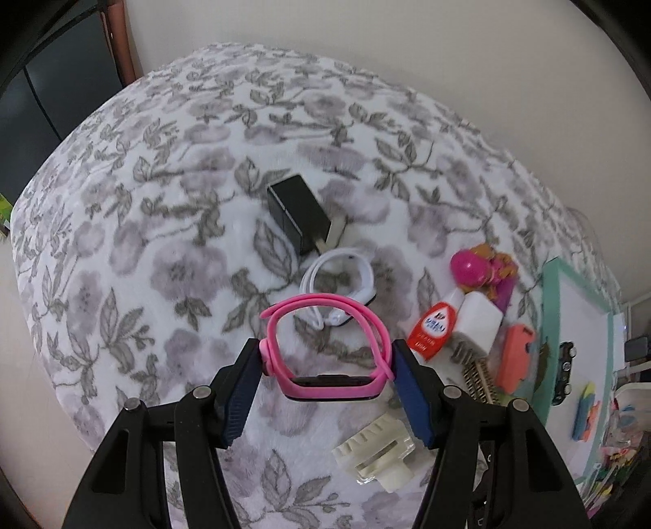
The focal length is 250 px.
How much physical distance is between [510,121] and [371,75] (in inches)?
10.80

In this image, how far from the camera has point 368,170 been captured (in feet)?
0.802

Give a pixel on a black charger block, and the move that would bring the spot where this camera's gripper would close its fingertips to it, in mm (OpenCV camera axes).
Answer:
(297, 212), offset (-19, -84, 46)

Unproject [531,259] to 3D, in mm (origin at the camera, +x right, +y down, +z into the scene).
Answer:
(267, -27, 239)

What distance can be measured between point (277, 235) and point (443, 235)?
0.161 metres

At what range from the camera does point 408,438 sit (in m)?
0.147

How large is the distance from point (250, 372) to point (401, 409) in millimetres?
136

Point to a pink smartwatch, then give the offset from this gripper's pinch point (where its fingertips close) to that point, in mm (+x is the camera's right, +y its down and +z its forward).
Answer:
(328, 350), offset (3, 18, 51)

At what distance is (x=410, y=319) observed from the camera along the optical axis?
0.197 m

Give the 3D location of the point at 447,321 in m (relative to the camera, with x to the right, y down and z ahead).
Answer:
(0.097, 0.033, 0.178)

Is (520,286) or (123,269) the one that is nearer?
(123,269)

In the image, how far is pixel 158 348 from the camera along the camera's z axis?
16.4 centimetres

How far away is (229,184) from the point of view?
0.729ft

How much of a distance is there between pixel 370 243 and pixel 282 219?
0.080 meters

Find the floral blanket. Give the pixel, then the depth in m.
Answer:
(163, 204), 0.208 m

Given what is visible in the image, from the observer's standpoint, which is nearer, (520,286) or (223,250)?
(223,250)

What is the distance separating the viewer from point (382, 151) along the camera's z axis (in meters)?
0.263

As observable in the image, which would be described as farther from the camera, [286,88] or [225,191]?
[286,88]

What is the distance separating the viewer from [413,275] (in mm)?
210

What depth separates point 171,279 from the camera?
184 millimetres
